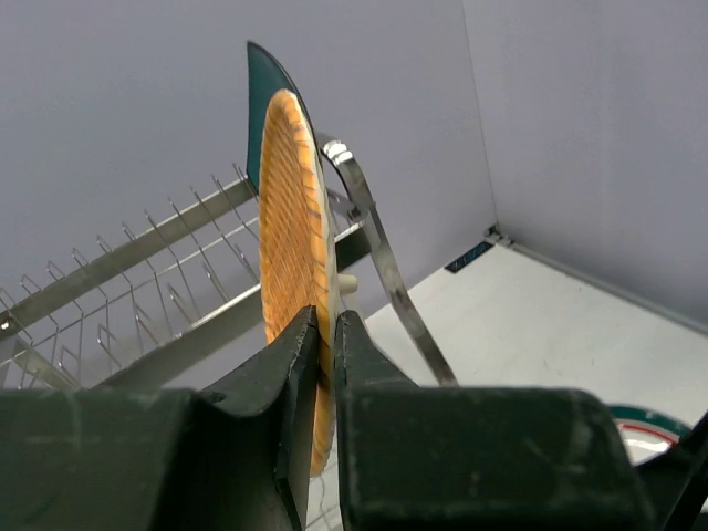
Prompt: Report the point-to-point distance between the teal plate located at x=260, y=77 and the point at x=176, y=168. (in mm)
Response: 245 millimetres

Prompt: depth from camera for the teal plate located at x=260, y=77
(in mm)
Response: 397 millimetres

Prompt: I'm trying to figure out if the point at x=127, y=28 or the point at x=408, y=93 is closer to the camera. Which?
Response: the point at x=127, y=28

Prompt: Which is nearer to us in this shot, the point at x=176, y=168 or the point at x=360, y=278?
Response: the point at x=176, y=168

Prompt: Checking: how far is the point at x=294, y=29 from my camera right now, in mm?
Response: 587 millimetres

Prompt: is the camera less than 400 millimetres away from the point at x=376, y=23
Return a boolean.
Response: false

